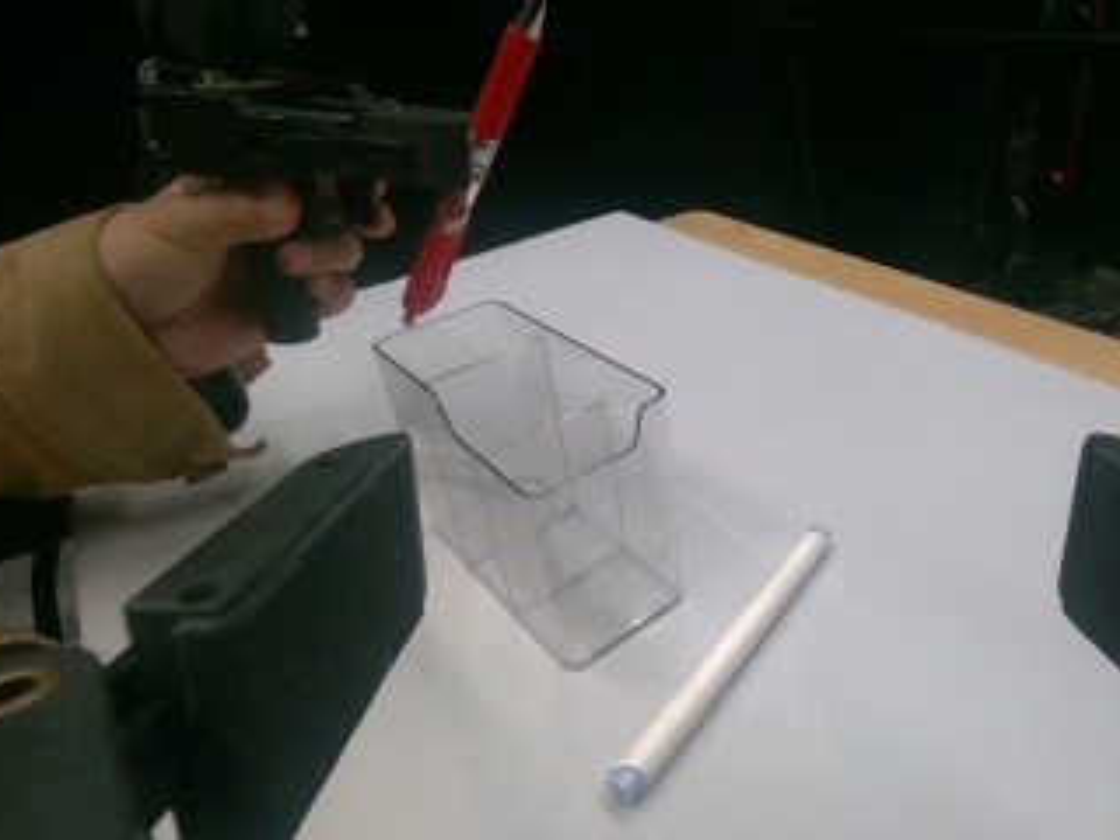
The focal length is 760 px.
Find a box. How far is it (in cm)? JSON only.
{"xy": [533, 516], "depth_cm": 25.0}
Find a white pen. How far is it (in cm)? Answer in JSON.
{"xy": [631, 778], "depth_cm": 24.3}
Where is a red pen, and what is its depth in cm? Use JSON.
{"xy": [435, 253], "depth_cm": 28.5}
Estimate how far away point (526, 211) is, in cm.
136.2
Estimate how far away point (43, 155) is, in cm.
90.5
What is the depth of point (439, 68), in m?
1.180
